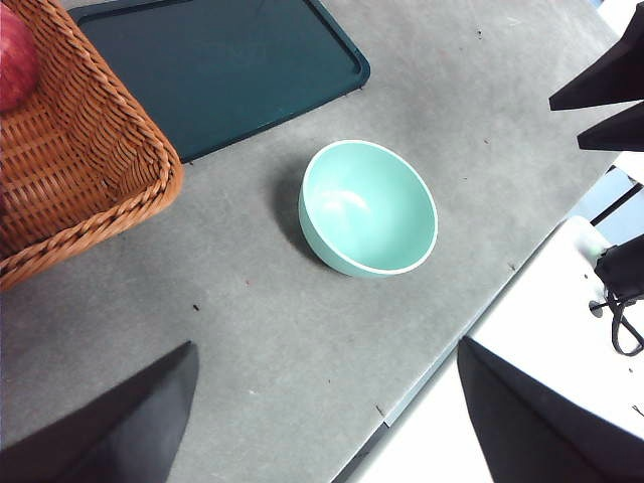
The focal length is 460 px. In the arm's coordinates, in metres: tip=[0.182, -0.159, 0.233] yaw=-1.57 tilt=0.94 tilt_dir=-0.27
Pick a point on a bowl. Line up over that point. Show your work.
Bowl: pixel (367, 208)
Where the gripper would land: (219, 446)
Error right in the picture ≈ 0.111 m
Error up in the picture ≈ 0.205 m
Picture right, in the arm's axes = (cos(yaw), sin(yaw)) = (cos(-1.57), sin(-1.57)) = (0.001, -1.000)
Picture up, in the arm's axes = (-sin(yaw), cos(yaw)) = (1.000, 0.001)
Move = error right × picture right + error up × picture up = 0.111 × (0.001, -1.000) + 0.205 × (1.000, 0.001) = (0.205, -0.111) m
New position = tip + move = (0.182, -0.159) + (0.205, -0.111) = (0.387, -0.270) m
Length of the move = √(0.205² + (-0.111)²) = 0.233 m
Already lined up (within 0.02 m)? 0.233 ≥ 0.02, so no
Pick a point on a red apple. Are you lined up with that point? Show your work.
Red apple: pixel (18, 55)
Where the gripper would land: (219, 446)
Error right in the picture ≈ -0.159 m
Error up in the picture ≈ 0.208 m
Picture right, in the arm's axes = (cos(yaw), sin(yaw)) = (cos(-1.57), sin(-1.57)) = (0.001, -1.000)
Picture up, in the arm's axes = (-sin(yaw), cos(yaw)) = (1.000, 0.001)
Move = error right × picture right + error up × picture up = -0.159 × (0.001, -1.000) + 0.208 × (1.000, 0.001) = (0.208, 0.159) m
New position = tip + move = (0.182, -0.159) + (0.208, 0.159) = (0.390, 0.000) m
Length of the move = √(0.208² + 0.159²) = 0.262 m
Lined up (within 0.02 m)? 0.262 ≥ 0.02, so no
